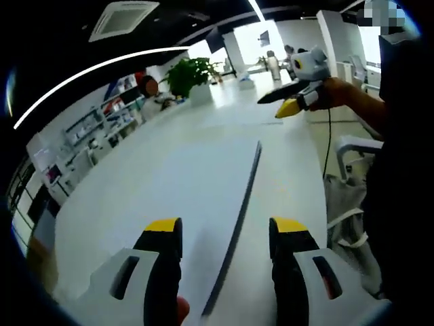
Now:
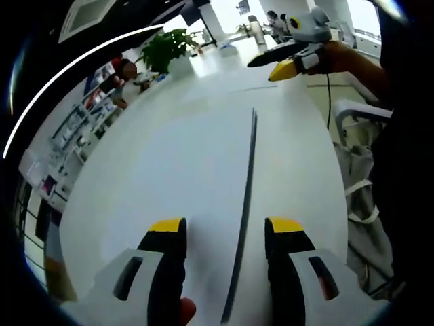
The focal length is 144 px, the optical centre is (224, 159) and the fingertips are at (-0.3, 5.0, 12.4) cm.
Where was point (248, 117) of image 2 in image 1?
[253, 148]
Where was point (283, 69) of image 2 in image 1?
[287, 107]
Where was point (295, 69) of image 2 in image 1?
[298, 106]
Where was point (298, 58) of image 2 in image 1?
[301, 96]
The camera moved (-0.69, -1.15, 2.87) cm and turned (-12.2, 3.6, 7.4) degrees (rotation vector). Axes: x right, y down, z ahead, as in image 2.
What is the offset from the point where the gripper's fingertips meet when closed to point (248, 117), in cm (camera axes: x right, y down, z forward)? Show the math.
In image 1: (253, 148)
Lens distortion: small
With the camera's turn undone = (253, 148) rotated by (12.2, -3.6, -7.4) degrees = (241, 113)
Disparity in x = 241 − 248 = -7 px, too small to triangulate
Depth ≈ 20.0 cm
Right of the camera ≈ 3.5 cm
Down from the camera ≈ -5.9 cm
From the fingertips = (right, down, depth) − fingertips = (3.5, -5.9, 20.0) − (-0.3, 5.0, 12.4) = (3.8, -10.9, 7.6) cm
Would the fingertips close on that exact spot? no
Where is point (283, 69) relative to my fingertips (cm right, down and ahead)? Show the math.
In image 1: (287, 107)
Lens distortion: too large to triangulate
Depth ≈ 17.0 cm
Right of the camera ≈ 8.7 cm
Down from the camera ≈ -13.2 cm
From the fingertips = (right, down, depth) − fingertips = (8.7, -13.2, 17.0) − (-0.3, 5.0, 12.4) = (9.0, -18.2, 4.6) cm
Would the fingertips close on that exact spot? no
